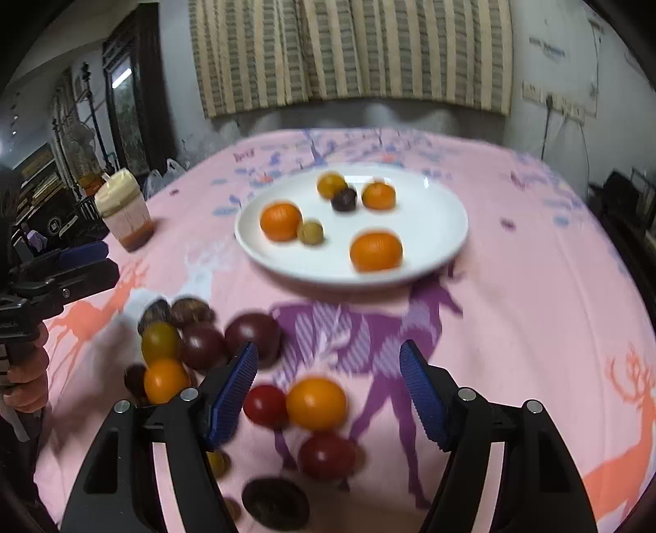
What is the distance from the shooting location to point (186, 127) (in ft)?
3.855

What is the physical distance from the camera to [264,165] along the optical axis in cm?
47.1

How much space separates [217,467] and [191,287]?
0.616 ft

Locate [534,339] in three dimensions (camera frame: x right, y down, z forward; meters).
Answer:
(0.169, 0.049, 0.153)

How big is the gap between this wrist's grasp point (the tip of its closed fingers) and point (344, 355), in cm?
5.0

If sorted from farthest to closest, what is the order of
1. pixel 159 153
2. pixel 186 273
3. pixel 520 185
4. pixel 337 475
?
pixel 159 153, pixel 520 185, pixel 186 273, pixel 337 475

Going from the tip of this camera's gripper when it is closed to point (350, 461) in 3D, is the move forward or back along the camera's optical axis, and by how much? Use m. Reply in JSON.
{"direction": "back", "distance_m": 0.022}

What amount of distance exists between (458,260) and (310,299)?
0.150m

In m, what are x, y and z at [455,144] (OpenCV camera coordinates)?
(0.306, -0.327, 0.496)

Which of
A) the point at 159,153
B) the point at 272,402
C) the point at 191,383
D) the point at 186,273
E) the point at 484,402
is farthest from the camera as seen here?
the point at 159,153

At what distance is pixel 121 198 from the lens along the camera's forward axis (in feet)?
0.864

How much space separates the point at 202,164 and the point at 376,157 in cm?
44.0

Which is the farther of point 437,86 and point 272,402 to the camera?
point 437,86

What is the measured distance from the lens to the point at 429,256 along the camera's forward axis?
227mm

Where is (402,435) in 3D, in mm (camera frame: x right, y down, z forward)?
(45, 96, 129)

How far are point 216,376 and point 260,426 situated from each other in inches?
2.92

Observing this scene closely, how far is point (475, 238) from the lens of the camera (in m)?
0.253

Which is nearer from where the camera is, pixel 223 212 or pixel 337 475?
pixel 337 475

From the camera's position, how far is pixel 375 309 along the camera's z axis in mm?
201

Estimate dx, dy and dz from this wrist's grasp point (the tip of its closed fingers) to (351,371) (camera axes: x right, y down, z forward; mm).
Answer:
(14, 27, 36)

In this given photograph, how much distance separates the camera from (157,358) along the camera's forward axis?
0.155 meters

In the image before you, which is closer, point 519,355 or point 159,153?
point 519,355

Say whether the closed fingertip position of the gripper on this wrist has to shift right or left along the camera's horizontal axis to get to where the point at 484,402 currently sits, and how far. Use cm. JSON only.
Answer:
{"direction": "right", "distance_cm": 5.0}

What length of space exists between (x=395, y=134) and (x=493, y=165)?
24.5cm

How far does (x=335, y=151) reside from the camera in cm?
47.8

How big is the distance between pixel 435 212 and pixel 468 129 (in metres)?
0.865

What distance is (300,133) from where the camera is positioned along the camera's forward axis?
2.063ft
